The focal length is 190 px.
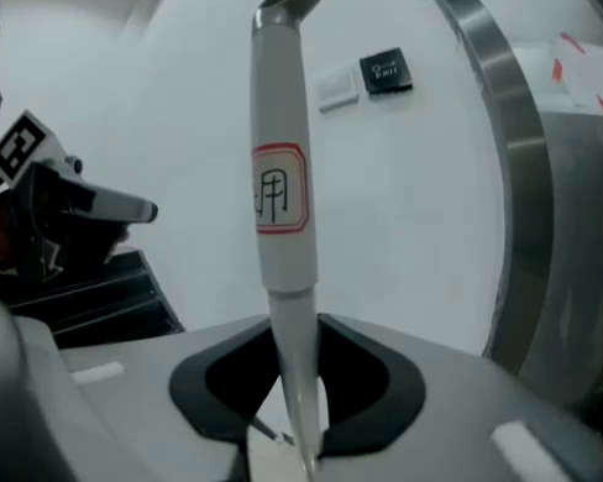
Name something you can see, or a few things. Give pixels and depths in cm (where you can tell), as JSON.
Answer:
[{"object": "broom", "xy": [282, 193]}, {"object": "wall switches", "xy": [386, 72], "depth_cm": 23.4}]

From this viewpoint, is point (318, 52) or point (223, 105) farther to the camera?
point (223, 105)

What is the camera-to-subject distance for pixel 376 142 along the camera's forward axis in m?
0.285

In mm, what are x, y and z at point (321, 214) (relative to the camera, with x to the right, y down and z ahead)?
(42, -55, 379)

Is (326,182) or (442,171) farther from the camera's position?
(326,182)

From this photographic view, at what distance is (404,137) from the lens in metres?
0.256

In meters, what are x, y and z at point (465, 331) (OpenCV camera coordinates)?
(0.287, 0.169, 0.252)

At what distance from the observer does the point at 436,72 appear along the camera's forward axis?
191 mm

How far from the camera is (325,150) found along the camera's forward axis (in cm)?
34.4

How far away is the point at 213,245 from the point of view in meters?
0.651

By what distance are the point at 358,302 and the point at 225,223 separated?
1.506 ft

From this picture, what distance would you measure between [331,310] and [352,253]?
14.9 centimetres

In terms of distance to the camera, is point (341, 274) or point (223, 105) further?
point (223, 105)

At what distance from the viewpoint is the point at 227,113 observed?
1.568 feet

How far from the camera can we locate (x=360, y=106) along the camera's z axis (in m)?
0.284

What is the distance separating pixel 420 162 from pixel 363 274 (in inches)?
8.89

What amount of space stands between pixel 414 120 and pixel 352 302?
36.0 centimetres

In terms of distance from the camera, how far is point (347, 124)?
1.003 ft
